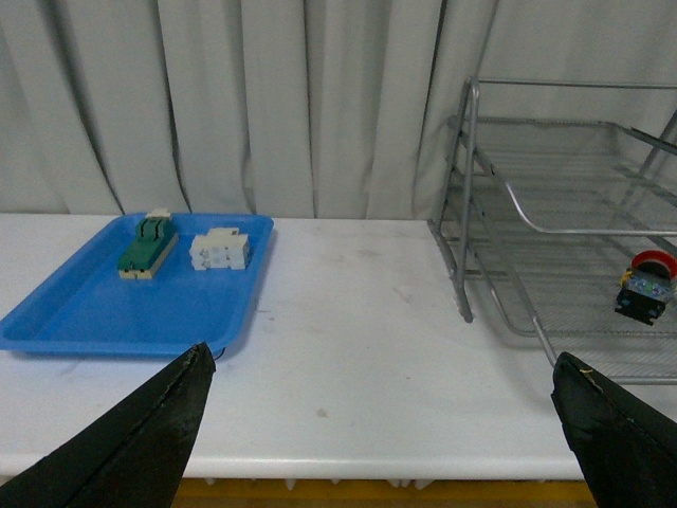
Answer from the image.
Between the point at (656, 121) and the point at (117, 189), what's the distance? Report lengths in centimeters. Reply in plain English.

The distance separating the point at (656, 121) and the point at (117, 189) is roughly 87.9 cm.

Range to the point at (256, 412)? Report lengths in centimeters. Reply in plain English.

Along the camera's viewing axis, the point at (256, 412) is 40.1 cm out.

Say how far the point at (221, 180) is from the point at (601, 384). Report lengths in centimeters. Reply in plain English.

Going straight from the point at (221, 180) to the point at (601, 384) covers 69.2 cm.

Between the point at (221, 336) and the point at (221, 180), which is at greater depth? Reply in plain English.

From the camera's viewpoint, the farther of the point at (221, 336) and the point at (221, 180) is the point at (221, 180).

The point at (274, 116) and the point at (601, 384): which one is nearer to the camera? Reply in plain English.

Measured from the camera, the closer of the point at (274, 116) and the point at (601, 384) is the point at (601, 384).

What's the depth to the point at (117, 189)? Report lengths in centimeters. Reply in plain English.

The distance between the camera and the point at (117, 189) comes out to 72.1 cm.

